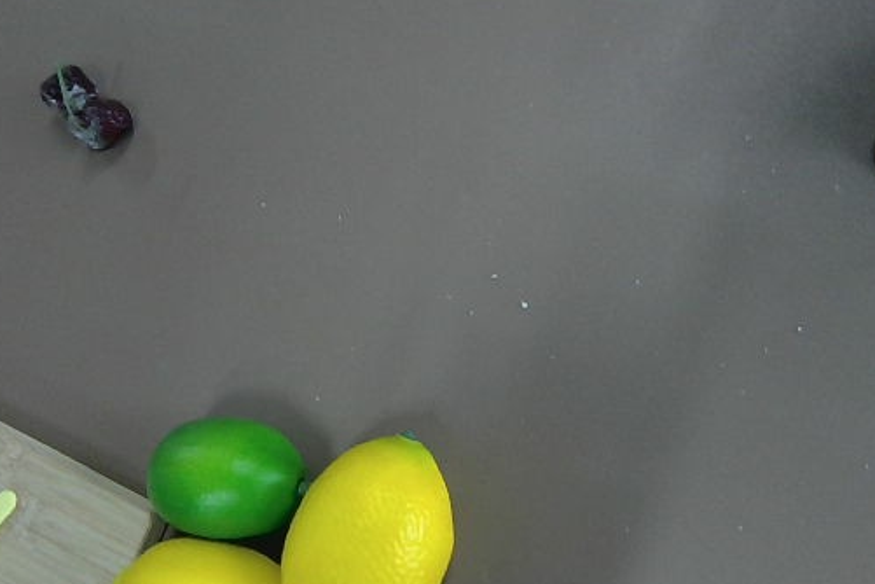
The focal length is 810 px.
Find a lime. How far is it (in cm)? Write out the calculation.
Location: (226, 476)
Edges: (149, 479), (303, 479)
Size in the image = 303 - 149 = 154 px
Actual size ≈ 6.5 cm
Distance = focal length · actual size / size in the image = 810 · 6.5 / 154 = 34.2 cm
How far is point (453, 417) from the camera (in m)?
0.369
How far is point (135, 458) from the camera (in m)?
0.399
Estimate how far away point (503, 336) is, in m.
0.369
